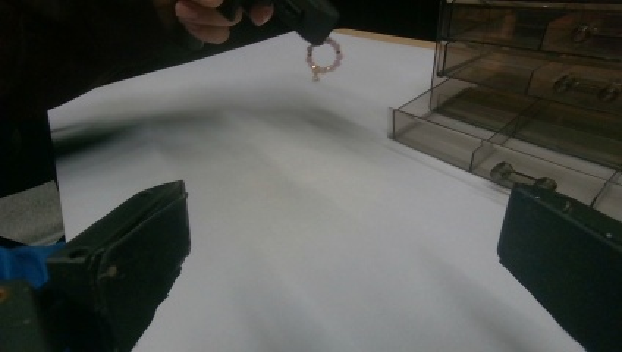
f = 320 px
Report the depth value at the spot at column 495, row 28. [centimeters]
Depth: 24.2 cm.
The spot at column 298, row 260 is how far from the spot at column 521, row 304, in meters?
About 0.116 m, straight-line.
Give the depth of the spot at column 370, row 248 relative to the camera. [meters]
That's 0.191 m.
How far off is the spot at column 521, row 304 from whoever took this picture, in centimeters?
The depth is 15.3 cm.
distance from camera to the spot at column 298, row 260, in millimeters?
Depth: 191 mm.
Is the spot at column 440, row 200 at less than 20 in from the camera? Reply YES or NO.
YES
